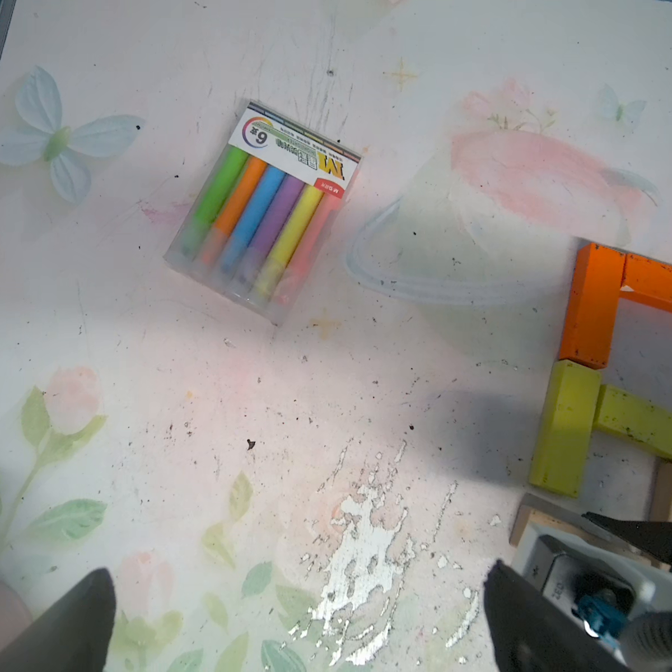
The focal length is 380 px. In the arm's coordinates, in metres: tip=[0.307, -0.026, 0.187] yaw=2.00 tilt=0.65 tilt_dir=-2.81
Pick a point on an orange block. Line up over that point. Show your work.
Orange block: at (600, 262)
Going straight down, the gripper lands at: (281, 478)
Error right in the image ≈ 0.248 m
Error up in the image ≈ 0.154 m
Image right, in the arm's axes = (cos(yaw), sin(yaw)) = (cos(2.00), sin(2.00)) = (-0.416, 0.909)
Image up, in the arm's axes = (-sin(yaw), cos(yaw)) = (-0.909, -0.416)
Move = error right × image right + error up × image up = 0.248 × (-0.416, 0.909) + 0.154 × (-0.909, -0.416) = (-0.243, 0.161) m
New position = tip + move = (0.307, -0.026) + (-0.243, 0.161) = (0.064, 0.135) m
Length of the move = √((-0.243)² + 0.161²) = 0.291 m
Lined up before the move (within 0.02 m)? 0.291 ≥ 0.02, so no
